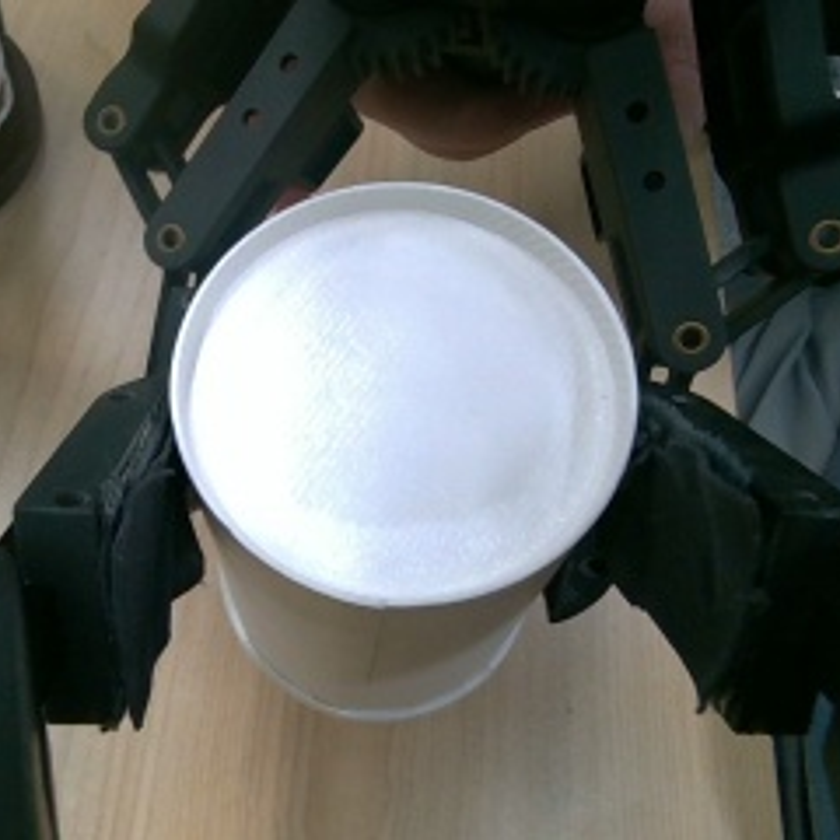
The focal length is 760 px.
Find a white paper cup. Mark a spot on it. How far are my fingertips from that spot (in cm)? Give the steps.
Where the fingertips would meet: at (386, 433), depth ≈ 11.2 cm
White paper cup: at (404, 386), depth ≈ 8.5 cm
Ahead = object depth - fingertip depth = 8.5 - 11.2 = -2.7 cm
Right of the fingertips ≈ 0.0 cm
Down from the fingertips ≈ -0.6 cm
Total distance = sqrt(ahead^2 + right^2 + down^2) = sqrt((-2.7)^2 + 0.0^2 + (-0.6)^2) = 2.8 cm
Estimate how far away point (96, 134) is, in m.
0.130
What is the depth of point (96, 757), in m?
0.200
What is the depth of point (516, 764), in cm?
21.3
